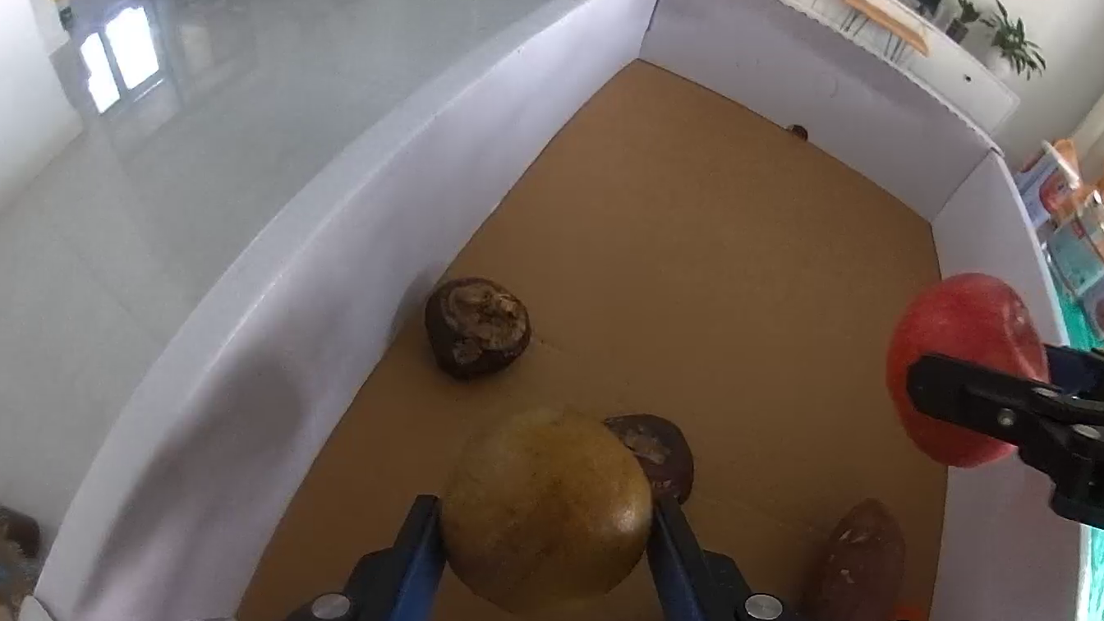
Depth check: which is nearer the camera, the yellow-brown fruit or the white-walled box? Answer: yellow-brown fruit
From this photo, how wide is the yellow-brown fruit in centimetres? A rough figure will do. Number only. Answer: 5
